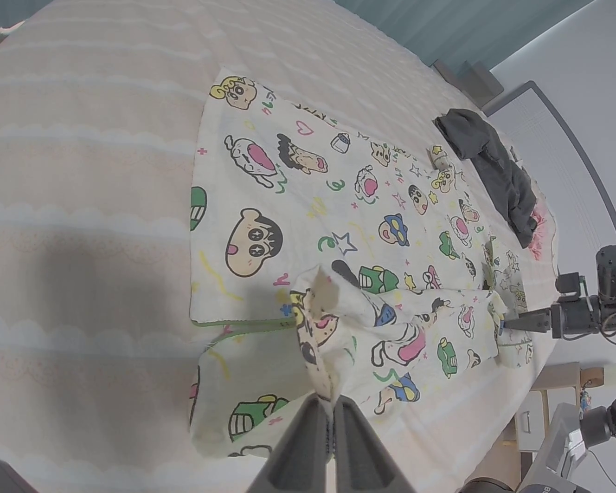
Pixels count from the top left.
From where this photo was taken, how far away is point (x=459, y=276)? The estimated depth of point (x=459, y=276) from the camera is 11.7 in.
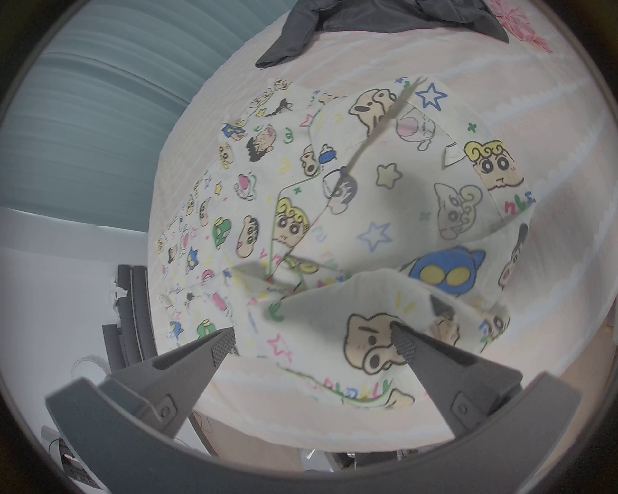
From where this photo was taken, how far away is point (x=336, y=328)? The estimated depth of point (x=336, y=328) from the camera is 3.6 in.
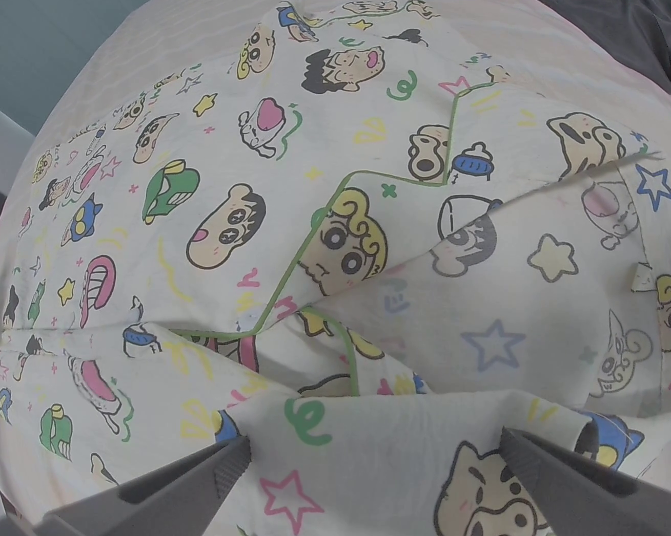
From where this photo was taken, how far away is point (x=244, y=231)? The estimated depth of point (x=244, y=231) from the camera is 5.3 in.
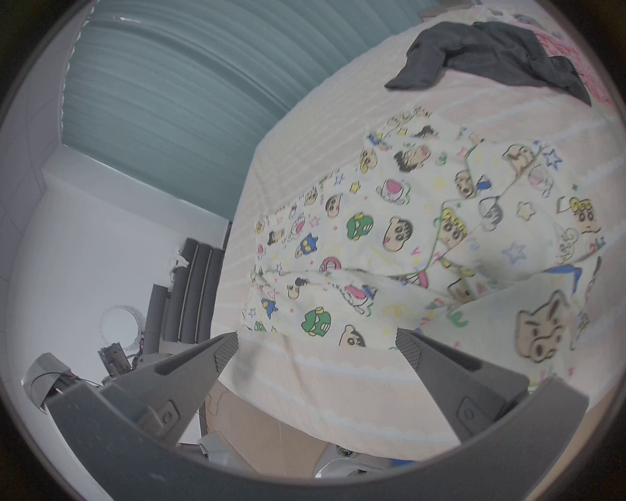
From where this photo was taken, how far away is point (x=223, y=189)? The estimated depth of point (x=223, y=189) from the camera is 71.6 in.
